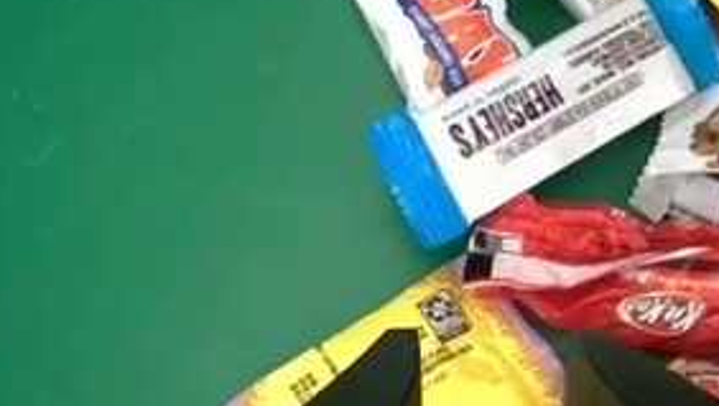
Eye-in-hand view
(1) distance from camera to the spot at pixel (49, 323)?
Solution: Roughly 22.1 centimeters.
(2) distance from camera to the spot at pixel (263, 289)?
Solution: Roughly 21.7 centimeters.
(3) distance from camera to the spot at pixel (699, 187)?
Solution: Roughly 19.0 centimeters.
